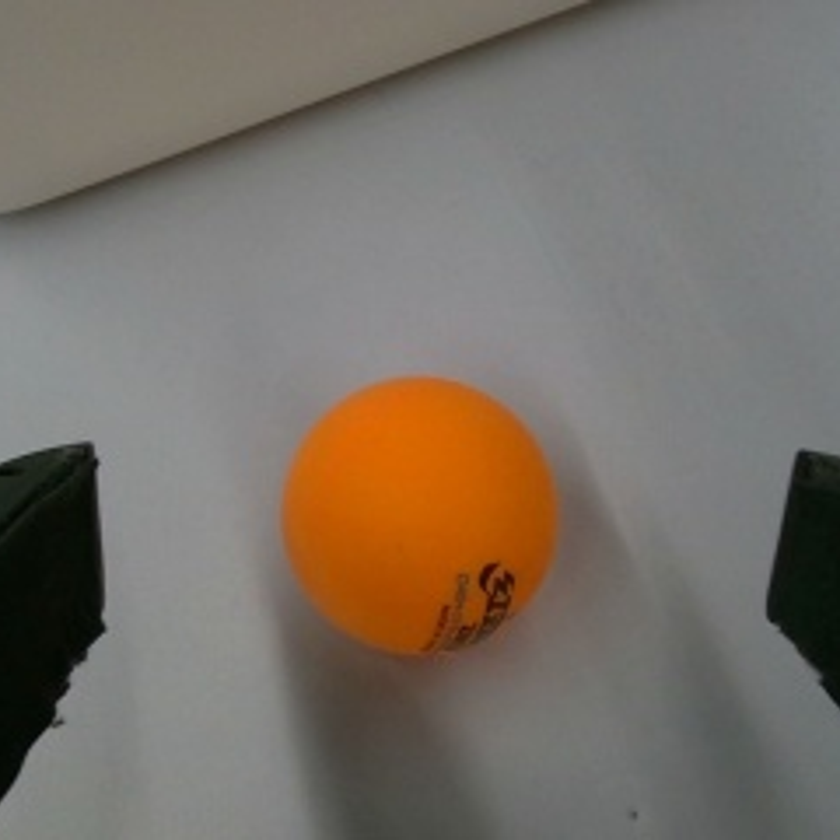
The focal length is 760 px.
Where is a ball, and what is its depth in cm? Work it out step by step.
Pixel: (421, 512)
Edge pixels: (281, 516), (558, 516)
Size in the image = 558 − 281 = 277 px
Physical size ≈ 3.9 cm
Distance = focal length × physical size / size in the image = 760 × 3.9 / 277 = 10.7 cm
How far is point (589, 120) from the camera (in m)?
0.16
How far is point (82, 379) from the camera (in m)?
0.16
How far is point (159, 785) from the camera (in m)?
0.12
